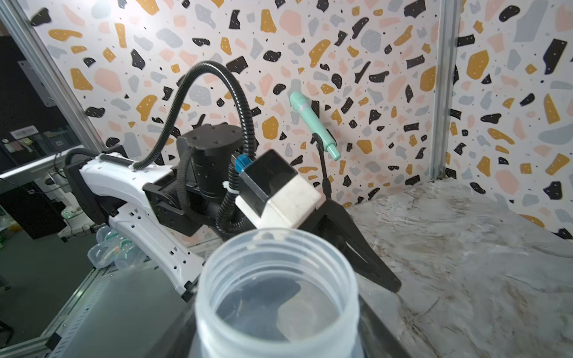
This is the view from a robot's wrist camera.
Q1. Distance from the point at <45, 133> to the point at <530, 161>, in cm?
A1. 129.2 cm

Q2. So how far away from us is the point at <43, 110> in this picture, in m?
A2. 0.590 m

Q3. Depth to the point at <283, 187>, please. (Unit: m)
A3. 0.127 m

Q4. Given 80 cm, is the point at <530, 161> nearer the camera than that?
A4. yes

